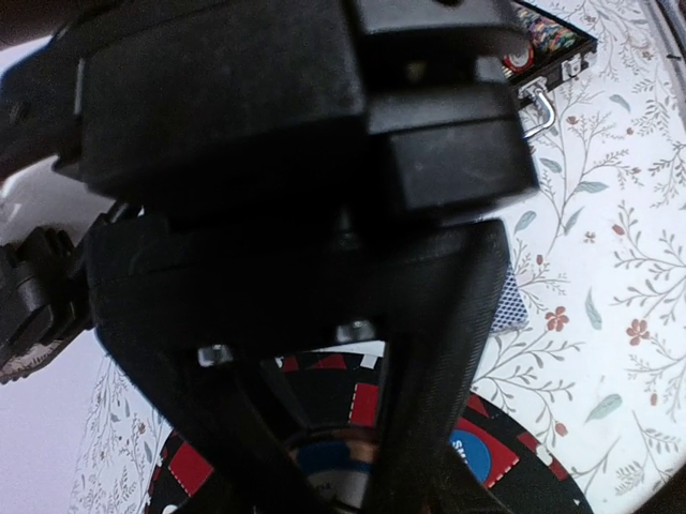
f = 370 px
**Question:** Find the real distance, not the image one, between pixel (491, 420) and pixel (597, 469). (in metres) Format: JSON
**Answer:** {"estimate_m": 0.086}

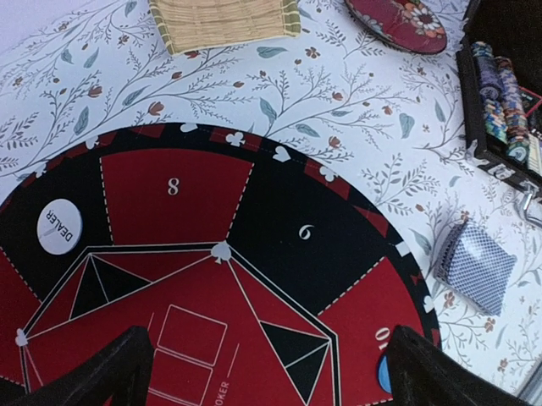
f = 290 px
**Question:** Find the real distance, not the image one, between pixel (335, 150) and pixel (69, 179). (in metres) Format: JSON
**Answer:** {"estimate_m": 0.238}

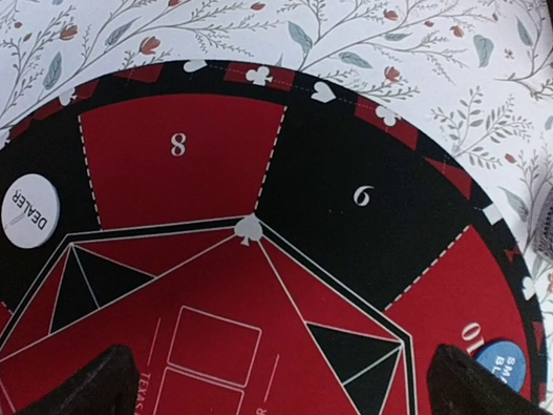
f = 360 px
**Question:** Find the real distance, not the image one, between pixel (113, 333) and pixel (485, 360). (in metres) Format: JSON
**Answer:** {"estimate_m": 0.222}

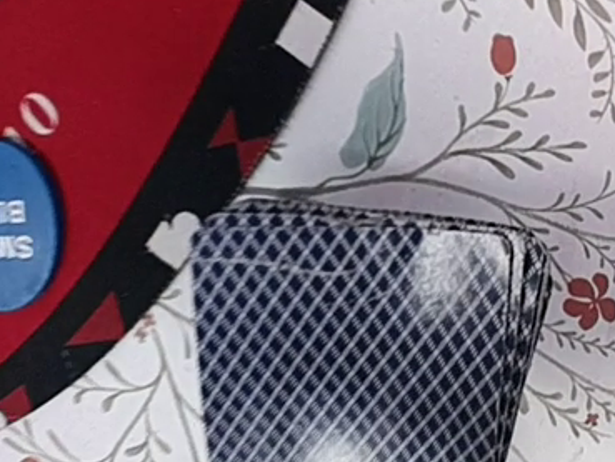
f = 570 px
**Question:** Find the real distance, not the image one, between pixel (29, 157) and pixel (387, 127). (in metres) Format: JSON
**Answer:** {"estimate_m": 0.094}

